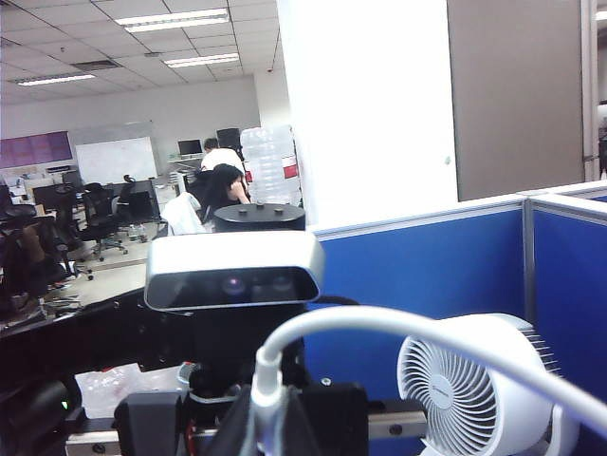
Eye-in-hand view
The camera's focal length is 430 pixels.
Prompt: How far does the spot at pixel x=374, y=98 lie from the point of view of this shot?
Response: 2.1 metres

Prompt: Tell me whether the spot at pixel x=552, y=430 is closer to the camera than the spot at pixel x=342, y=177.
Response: yes

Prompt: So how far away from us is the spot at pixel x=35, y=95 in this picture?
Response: 5.7 metres

